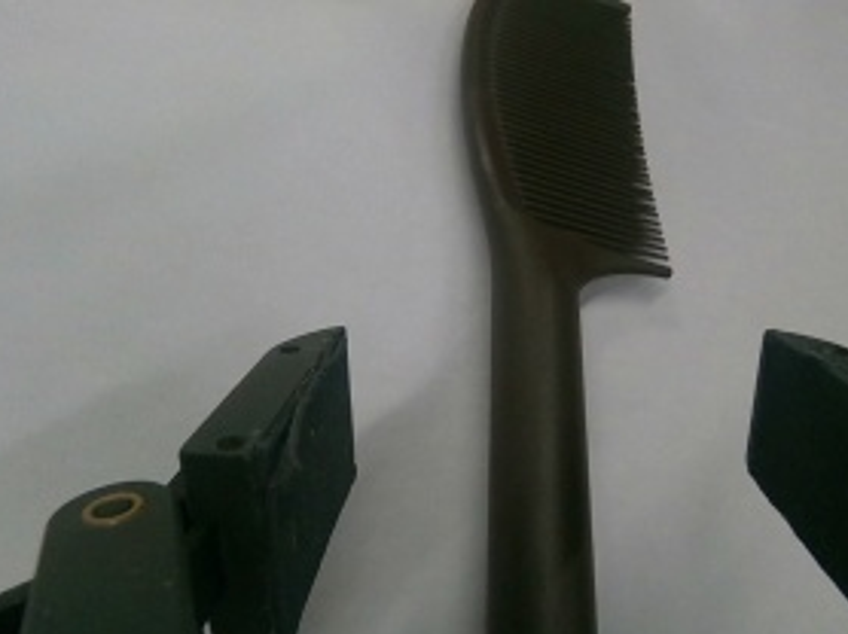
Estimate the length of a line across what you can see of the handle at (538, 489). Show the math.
Real size: about 1.9 cm
Endpoints: (489, 489), (587, 489)
Size in the image = 587 - 489 = 98 px
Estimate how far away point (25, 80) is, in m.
0.141
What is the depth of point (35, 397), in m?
0.116
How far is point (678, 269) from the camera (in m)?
0.171
